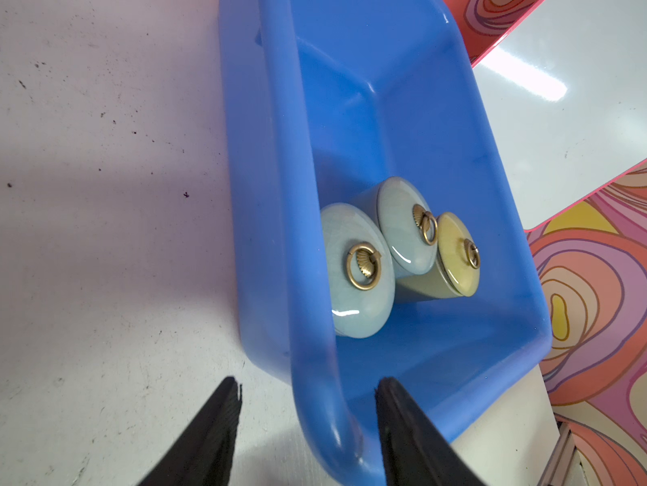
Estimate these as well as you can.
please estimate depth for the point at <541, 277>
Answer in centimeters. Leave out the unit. 67.0
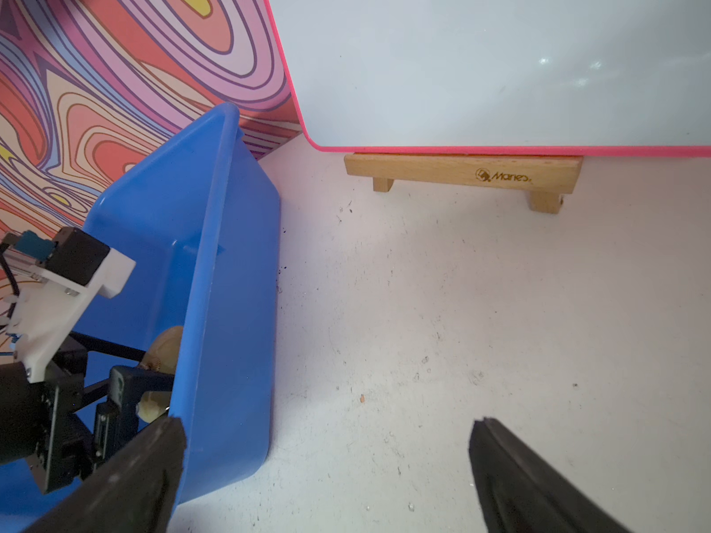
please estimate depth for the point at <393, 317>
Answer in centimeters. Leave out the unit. 28.4
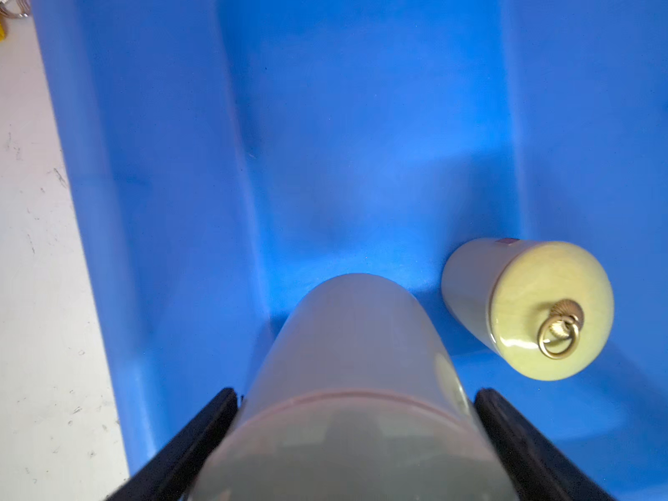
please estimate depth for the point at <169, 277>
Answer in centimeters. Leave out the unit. 14.6
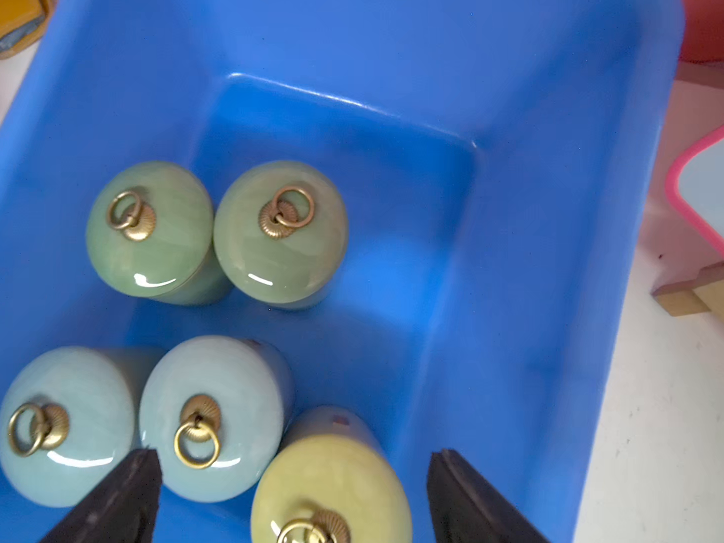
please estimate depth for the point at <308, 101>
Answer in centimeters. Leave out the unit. 30.1
